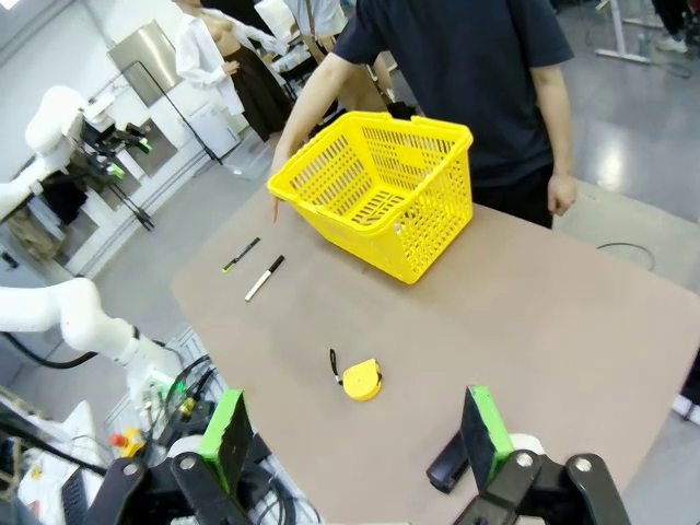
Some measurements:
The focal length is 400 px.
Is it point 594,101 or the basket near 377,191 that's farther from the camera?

Point 594,101.

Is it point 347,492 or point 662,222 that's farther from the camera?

Point 662,222.

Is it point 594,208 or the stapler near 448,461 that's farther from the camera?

Point 594,208.

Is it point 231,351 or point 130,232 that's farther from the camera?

Point 130,232.

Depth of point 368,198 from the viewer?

91cm.

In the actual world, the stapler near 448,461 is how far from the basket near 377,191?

63cm.

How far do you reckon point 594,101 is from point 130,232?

479cm.

